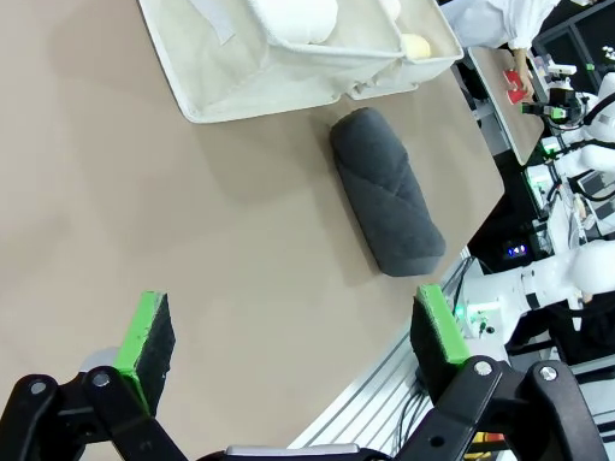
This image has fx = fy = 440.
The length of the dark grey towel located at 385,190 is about 22 cm.
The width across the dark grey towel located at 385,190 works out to 9 cm.
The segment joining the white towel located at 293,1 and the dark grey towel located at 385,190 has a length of 25 cm.
